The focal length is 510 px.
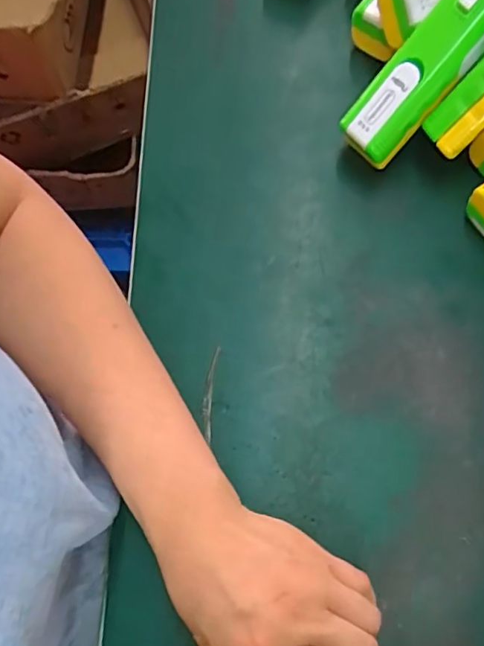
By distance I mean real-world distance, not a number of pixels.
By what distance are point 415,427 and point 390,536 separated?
0.071m

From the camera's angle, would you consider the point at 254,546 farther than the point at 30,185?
No

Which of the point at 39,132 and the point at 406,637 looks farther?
the point at 39,132

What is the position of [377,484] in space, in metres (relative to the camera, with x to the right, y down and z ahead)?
(0.085, 0.102, 0.302)

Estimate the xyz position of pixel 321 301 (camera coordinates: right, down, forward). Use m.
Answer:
(0.057, -0.013, 0.355)

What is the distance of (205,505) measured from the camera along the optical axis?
0.853ft

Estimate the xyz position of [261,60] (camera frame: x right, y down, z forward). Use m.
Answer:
(0.020, -0.203, 0.450)

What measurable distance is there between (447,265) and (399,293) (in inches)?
1.64

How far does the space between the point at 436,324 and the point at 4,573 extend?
0.289m

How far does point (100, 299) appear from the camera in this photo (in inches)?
11.75

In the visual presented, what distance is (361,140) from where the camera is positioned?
0.375 metres

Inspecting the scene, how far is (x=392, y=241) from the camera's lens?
0.370m

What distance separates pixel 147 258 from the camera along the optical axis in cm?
37.6

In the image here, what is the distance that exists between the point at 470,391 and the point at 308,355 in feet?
0.366

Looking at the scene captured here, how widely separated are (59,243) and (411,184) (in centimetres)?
24.7

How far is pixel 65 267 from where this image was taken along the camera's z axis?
297 mm

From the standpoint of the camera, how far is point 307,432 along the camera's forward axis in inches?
12.69

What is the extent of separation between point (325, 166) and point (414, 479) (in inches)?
9.48

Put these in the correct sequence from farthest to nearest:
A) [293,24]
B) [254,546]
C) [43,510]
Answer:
[293,24] → [254,546] → [43,510]

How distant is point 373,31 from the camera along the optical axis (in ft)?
1.411

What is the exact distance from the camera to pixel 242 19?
47.7 centimetres

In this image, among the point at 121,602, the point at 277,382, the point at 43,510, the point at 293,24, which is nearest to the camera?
the point at 43,510
